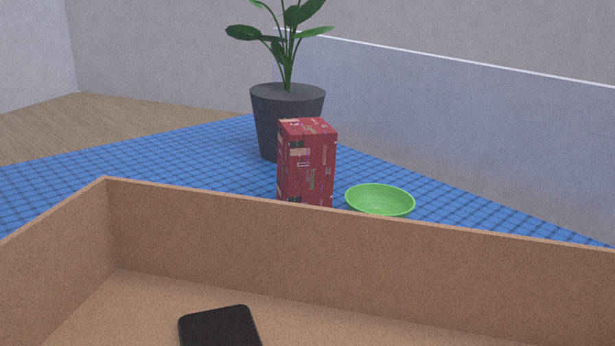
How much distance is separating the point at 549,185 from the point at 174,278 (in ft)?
1.956

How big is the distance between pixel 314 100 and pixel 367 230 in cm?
40.4

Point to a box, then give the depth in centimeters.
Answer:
[306, 161], 62.6 centimeters

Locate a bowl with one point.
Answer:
[379,200]

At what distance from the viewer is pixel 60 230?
43.0 centimetres

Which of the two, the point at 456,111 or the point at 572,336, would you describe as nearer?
the point at 572,336

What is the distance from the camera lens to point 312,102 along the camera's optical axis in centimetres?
80.1

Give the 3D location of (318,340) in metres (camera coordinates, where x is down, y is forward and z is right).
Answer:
(0.164, 0.446, 0.010)

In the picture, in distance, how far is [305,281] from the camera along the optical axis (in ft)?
1.587

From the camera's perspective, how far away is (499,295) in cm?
44.0

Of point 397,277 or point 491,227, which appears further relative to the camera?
point 491,227

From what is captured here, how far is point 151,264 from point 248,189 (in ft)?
0.838

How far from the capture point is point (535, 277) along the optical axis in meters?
0.425

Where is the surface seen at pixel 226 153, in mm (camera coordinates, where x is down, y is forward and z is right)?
(-38, 890, -159)

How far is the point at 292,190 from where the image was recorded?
63.8 cm

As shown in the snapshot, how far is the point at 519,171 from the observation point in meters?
0.768

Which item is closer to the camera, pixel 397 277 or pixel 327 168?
pixel 397 277

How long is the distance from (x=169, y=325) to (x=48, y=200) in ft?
1.180

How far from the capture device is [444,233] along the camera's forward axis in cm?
42.7
